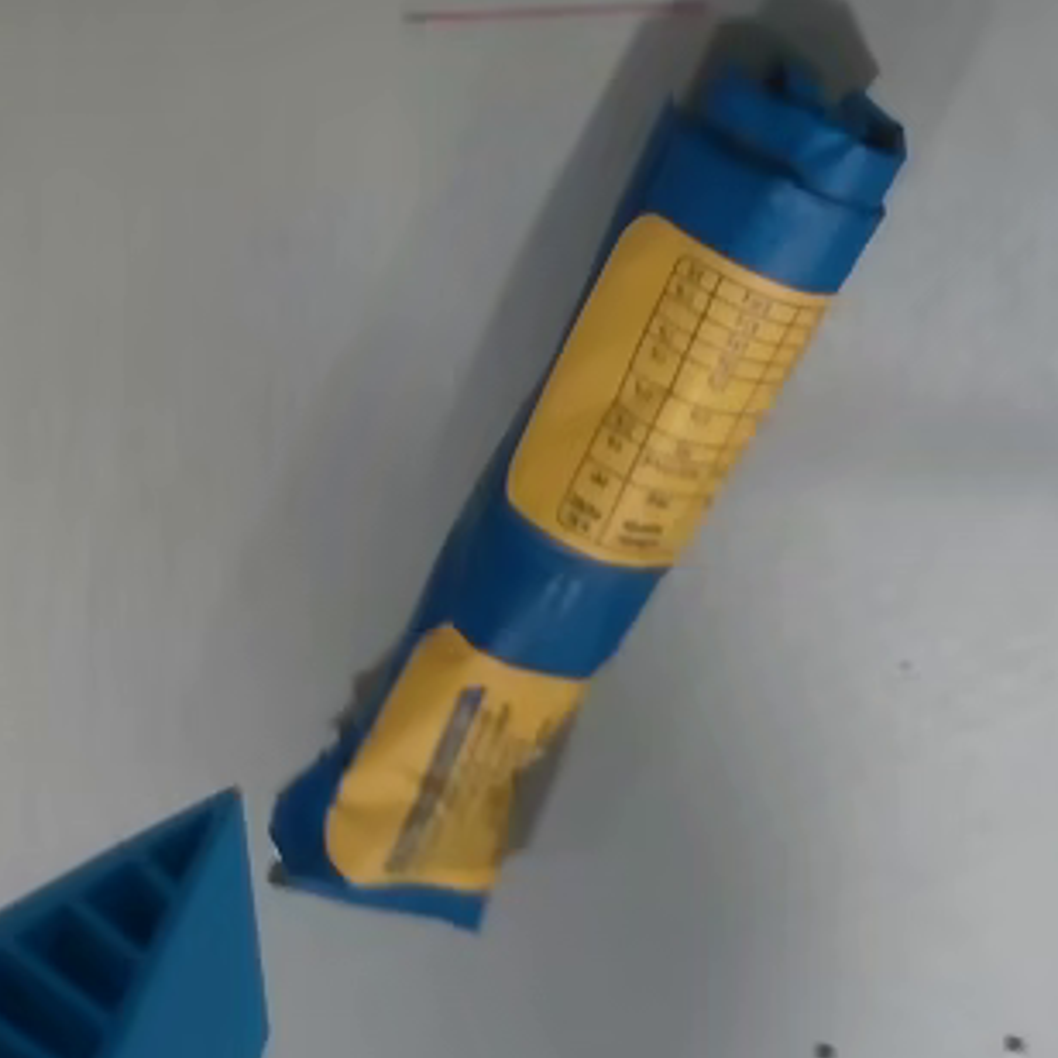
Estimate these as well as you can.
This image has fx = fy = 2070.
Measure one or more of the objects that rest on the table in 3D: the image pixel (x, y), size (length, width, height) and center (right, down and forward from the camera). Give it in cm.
- blue rolled plastic pouch: [747, 207], [14.9, 3.6, 3.5], [0.7, -0.3, 33.5] cm

